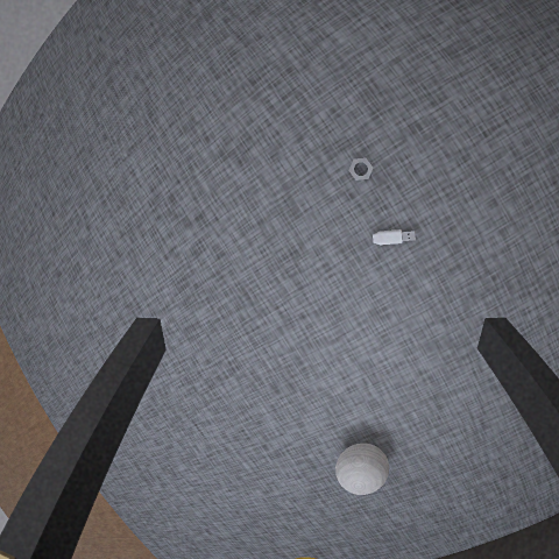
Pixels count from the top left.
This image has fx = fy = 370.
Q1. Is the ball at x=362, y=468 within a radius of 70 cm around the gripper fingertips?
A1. yes

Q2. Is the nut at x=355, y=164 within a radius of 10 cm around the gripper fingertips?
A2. no

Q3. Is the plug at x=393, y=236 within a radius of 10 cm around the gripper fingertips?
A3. no

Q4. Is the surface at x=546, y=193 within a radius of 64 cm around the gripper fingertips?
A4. yes

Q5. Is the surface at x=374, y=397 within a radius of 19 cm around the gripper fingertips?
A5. no

